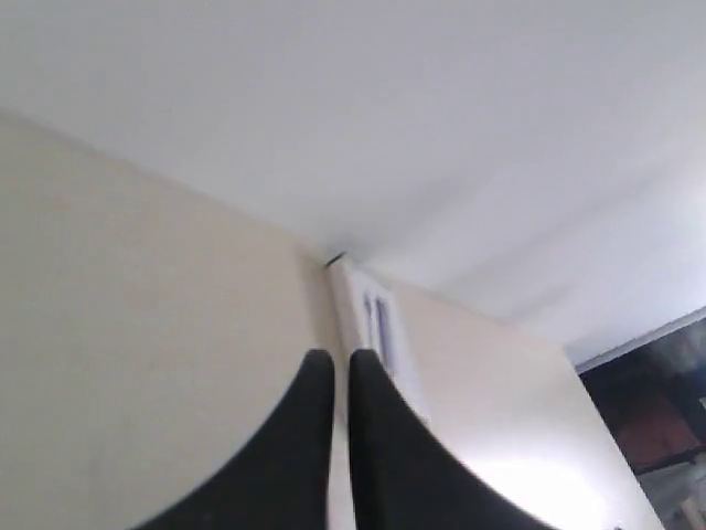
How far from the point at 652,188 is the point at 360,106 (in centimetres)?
48.5

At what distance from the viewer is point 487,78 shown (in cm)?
46.6

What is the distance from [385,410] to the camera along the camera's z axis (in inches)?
3.57

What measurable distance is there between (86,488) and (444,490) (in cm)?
28.3

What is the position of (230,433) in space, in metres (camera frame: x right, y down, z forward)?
(-0.084, 0.132, 0.378)

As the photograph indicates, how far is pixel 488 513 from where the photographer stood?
64mm

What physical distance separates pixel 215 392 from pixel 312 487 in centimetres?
34.1

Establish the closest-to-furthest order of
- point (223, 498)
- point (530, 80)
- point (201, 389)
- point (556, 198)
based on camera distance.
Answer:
1. point (223, 498)
2. point (201, 389)
3. point (530, 80)
4. point (556, 198)

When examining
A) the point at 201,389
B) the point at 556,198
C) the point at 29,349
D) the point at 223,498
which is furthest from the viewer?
the point at 556,198

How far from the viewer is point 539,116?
532mm

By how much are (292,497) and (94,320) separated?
0.321 meters

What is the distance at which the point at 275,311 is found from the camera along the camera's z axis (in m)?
0.495

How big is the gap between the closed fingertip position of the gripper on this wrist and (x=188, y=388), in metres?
0.285

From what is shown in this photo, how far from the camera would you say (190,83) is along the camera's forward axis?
38.0 centimetres

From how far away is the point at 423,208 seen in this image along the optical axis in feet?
1.962

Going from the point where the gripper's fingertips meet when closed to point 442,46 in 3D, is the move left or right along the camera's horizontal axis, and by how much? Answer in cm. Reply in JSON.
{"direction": "right", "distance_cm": 7.1}

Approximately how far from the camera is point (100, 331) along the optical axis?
34.6cm

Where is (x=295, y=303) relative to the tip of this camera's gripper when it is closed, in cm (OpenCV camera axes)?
(-5.5, 2.7, 41.0)

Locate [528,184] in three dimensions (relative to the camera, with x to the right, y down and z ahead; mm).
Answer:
(204, -66, 628)

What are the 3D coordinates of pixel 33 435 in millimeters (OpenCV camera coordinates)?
(-163, 99, 282)

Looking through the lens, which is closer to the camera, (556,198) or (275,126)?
(275,126)

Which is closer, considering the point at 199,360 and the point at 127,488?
the point at 127,488

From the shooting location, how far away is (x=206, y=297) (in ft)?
1.425

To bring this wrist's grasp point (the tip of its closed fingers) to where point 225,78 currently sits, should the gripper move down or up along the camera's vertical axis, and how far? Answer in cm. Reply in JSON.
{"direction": "up", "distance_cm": 14.7}

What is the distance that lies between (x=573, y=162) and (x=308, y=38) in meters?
0.372

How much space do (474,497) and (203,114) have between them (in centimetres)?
38.2

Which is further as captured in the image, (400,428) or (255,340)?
(255,340)
